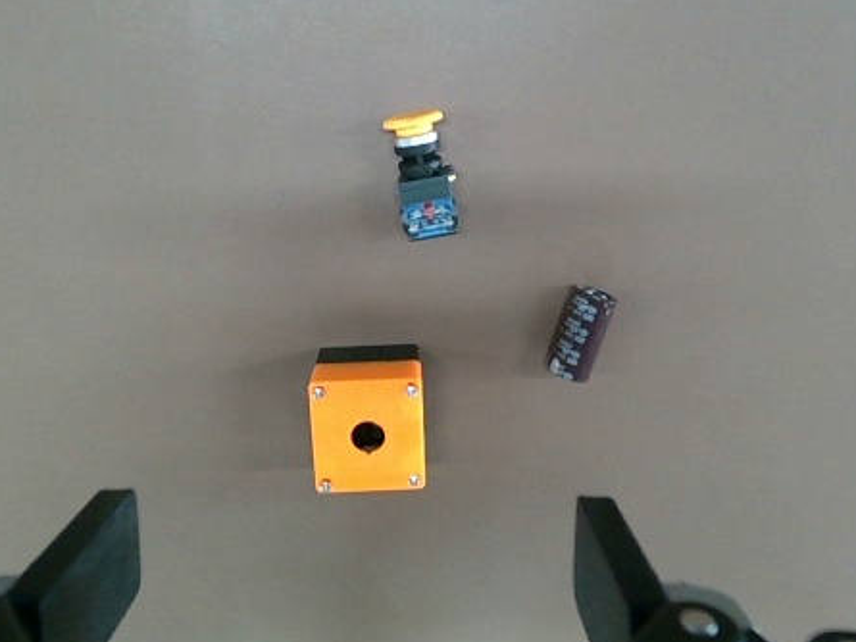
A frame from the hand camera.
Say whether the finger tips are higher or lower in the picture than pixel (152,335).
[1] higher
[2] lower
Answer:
2
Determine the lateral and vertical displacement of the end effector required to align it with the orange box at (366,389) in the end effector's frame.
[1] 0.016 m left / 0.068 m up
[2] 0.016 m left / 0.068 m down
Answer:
2
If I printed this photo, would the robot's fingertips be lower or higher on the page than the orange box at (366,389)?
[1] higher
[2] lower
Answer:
2
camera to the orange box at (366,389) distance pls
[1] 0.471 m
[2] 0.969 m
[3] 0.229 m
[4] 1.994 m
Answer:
1
